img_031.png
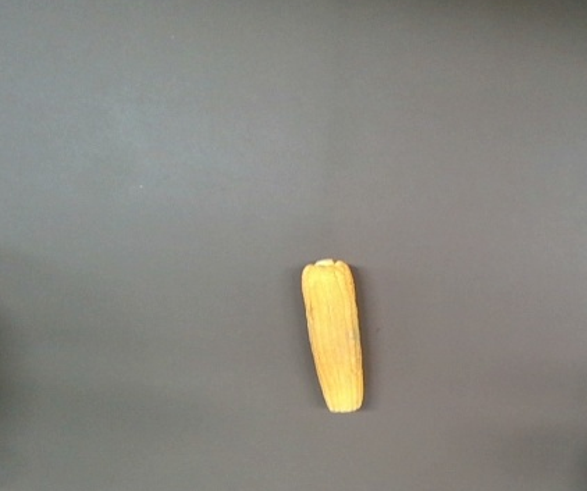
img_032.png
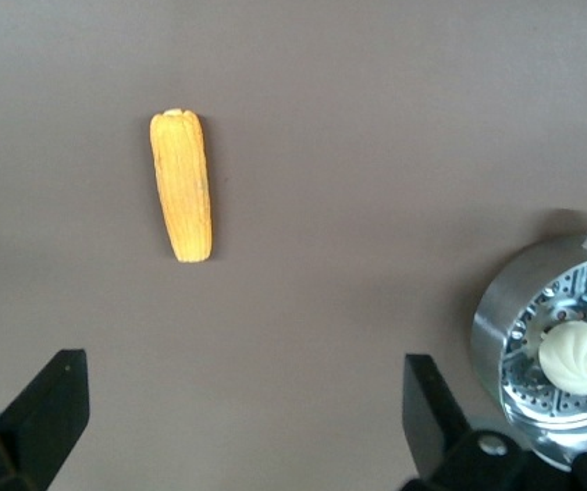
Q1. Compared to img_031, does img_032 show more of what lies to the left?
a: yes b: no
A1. b

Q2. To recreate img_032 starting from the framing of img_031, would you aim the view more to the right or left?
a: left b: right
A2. b

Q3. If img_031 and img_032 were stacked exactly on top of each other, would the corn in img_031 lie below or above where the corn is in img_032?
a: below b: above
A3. a

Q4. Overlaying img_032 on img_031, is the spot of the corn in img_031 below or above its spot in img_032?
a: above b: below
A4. b

